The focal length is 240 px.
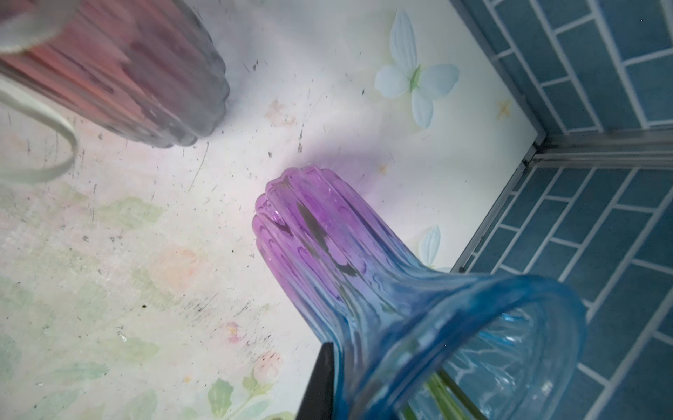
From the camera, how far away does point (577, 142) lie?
1.182ft

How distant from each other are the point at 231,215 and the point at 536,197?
1.525 ft

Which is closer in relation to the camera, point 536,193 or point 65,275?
point 65,275

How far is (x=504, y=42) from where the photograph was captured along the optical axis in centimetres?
31.0

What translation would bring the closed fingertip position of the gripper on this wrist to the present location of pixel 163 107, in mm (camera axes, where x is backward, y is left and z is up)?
(-42, 103, 112)

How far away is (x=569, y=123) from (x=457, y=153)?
0.612 ft

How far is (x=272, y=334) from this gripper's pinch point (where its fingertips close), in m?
0.24

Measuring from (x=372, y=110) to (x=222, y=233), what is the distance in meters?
0.21

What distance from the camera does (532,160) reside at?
38.6cm

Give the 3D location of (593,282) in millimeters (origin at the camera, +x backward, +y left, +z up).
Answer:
(-289, -308, -72)

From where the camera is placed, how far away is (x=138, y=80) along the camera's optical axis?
11.6 cm

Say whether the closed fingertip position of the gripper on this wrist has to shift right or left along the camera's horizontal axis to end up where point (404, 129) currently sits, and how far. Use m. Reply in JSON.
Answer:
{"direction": "right", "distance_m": 0.078}

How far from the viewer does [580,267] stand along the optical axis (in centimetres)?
30.6

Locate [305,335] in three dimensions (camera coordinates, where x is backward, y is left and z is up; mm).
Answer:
(-312, 49, -142)

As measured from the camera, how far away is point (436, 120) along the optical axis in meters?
0.30

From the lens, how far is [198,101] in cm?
16.1

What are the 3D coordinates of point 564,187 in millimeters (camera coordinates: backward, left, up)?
(-369, -347, 49)

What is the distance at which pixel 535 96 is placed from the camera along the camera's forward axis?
346 millimetres

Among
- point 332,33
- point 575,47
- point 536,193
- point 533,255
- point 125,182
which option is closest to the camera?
point 125,182

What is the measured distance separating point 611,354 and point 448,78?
0.35 m

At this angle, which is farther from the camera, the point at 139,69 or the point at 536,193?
the point at 536,193

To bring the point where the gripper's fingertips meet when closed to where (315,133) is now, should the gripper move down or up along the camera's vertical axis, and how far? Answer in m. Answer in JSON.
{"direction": "up", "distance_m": 0.139}

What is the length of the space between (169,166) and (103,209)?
2.66 inches

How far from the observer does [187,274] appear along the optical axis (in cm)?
25.1

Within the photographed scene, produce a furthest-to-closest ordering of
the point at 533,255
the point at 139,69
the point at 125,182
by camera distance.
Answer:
the point at 533,255 > the point at 125,182 > the point at 139,69

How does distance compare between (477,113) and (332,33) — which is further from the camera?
(477,113)

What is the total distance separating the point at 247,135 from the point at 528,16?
1.109 ft
